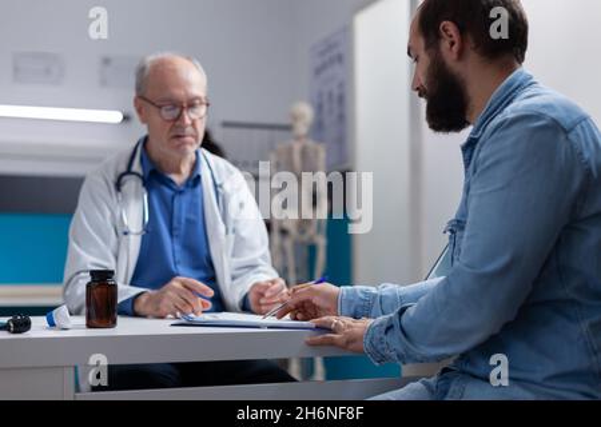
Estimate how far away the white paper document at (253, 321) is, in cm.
130.4
